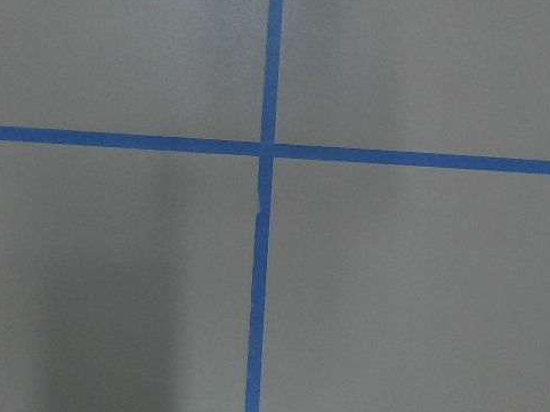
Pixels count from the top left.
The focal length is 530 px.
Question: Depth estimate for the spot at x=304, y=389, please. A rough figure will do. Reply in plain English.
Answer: About 14 inches from the camera.

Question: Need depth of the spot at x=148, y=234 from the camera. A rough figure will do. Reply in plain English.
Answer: It's roughly 14 inches from the lens.

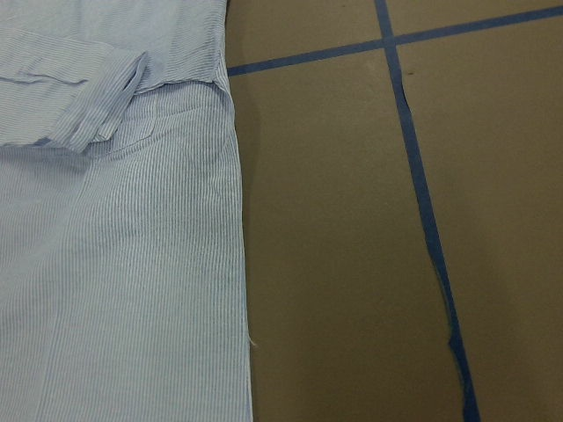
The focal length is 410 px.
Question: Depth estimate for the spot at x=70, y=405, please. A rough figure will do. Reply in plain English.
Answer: About 12 inches from the camera.

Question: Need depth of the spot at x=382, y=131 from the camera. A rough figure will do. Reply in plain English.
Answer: It's roughly 13 inches from the lens.

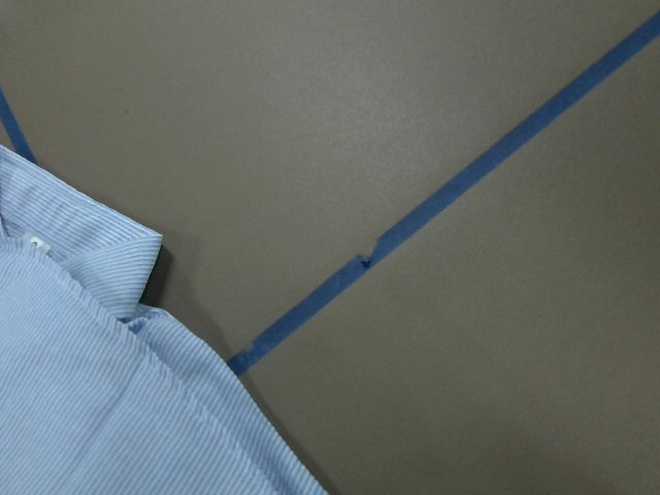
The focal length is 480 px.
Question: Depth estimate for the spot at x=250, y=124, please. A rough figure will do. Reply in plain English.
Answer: About 11 inches from the camera.

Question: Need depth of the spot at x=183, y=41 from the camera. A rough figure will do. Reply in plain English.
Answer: It's roughly 13 inches from the lens.

